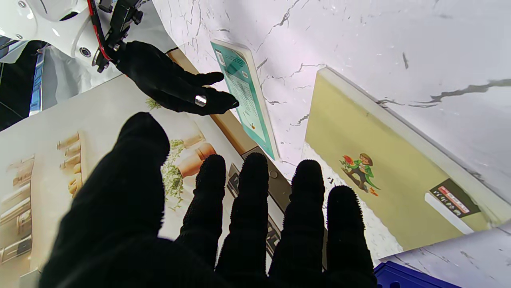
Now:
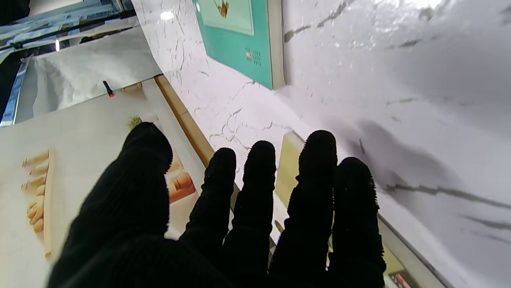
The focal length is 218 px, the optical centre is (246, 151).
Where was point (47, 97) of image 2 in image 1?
[67, 84]
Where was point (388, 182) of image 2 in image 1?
[432, 93]
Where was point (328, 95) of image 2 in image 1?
[369, 11]
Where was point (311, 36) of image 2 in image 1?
out of view
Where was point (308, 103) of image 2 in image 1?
[345, 28]
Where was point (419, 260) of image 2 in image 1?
[465, 170]
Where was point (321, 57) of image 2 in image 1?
out of view
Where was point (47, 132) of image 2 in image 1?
[74, 115]
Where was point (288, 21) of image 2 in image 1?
out of view
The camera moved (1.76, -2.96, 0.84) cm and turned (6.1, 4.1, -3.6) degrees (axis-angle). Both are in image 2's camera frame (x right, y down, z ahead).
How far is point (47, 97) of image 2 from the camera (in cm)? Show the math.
Same point in image 1: (67, 84)
Lens distortion: small
With the camera's turn undone = (67, 84) rotated by (-6.1, -4.1, 3.6) degrees = (49, 93)
Parallax in y = 93 - 97 = -4 px, too small to triangulate
Depth by eye ~ 200.5 cm
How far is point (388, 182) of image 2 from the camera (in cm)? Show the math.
Same point in image 1: (432, 93)
Lens distortion: small
With the camera's turn undone = (432, 93) rotated by (-6.1, -4.1, 3.6) degrees = (406, 130)
Parallax in y = 130 - 182 = -52 px
Pixels from centre = 130 - 151 = -21 px
Depth = (focal length * move down - pixels from centre * move ahead) / parallax = (218 * (-2.96) - (-21) * 0.84) / (-52) = (-645.28 - (-17.64)) / (-52) = -627.64 / (-52) = 12.1 cm
